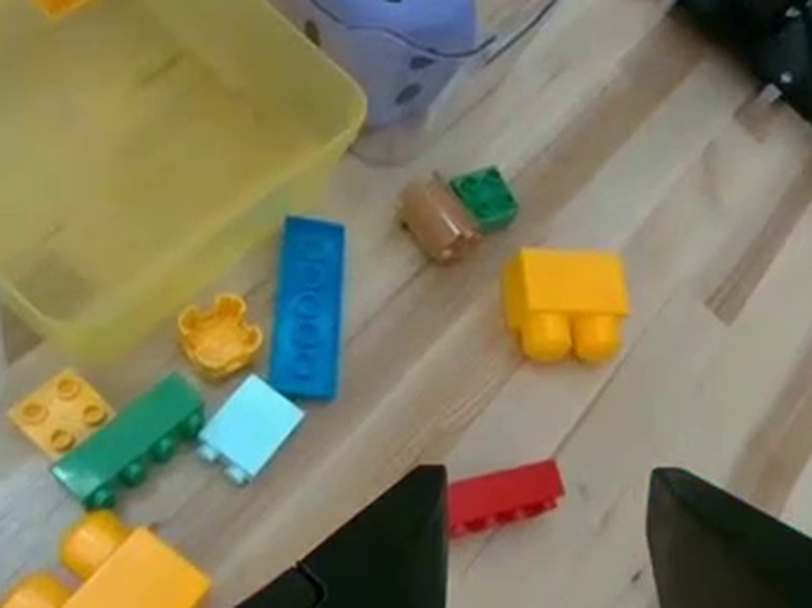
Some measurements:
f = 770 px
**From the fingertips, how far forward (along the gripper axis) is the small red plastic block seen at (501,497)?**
23 centimeters.

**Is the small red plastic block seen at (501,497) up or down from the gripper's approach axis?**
Down.

